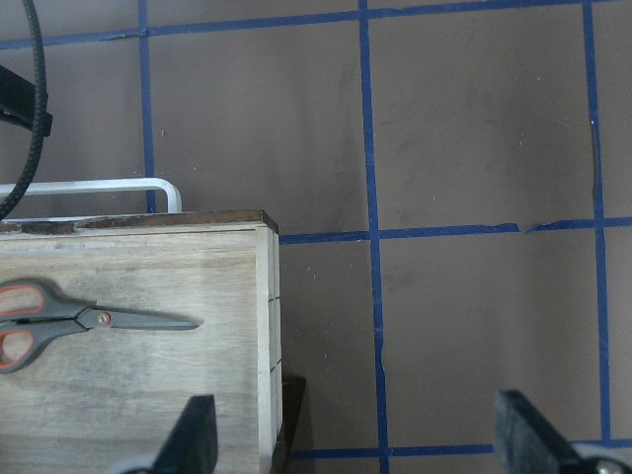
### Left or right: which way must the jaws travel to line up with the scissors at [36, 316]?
Should be left.

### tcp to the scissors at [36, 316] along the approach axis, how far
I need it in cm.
22.4 cm in the pointing direction.

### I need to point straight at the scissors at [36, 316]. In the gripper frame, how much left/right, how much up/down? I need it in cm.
Go 25.4 cm to the left and 3.2 cm down.

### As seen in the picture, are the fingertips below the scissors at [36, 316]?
Yes.

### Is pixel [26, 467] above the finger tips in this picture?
No.

